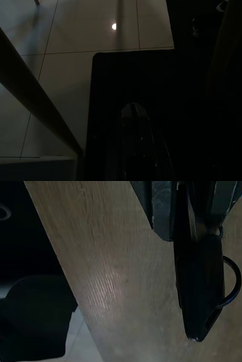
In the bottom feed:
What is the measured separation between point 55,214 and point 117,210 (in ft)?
0.217

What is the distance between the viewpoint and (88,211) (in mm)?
296

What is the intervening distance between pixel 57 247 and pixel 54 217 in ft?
0.159

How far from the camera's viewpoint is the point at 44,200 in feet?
0.953

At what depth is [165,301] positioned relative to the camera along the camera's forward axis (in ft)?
1.391

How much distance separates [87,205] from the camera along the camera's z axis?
0.952 ft

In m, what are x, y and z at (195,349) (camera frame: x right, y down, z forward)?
(0.152, 0.162, 0.572)

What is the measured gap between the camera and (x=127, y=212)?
292mm

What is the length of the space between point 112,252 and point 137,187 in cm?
26.7

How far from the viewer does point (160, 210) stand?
0.271ft

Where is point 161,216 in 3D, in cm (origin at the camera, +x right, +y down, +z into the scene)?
(1.2, -1.7, 8.5)

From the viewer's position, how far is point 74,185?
0.893ft

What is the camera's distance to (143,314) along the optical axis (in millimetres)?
461

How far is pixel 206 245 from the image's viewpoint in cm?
8.9

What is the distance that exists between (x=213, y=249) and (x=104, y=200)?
20.9cm

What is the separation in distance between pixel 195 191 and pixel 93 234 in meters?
0.247

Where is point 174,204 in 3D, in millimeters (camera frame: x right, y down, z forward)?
(16, -20, 82)
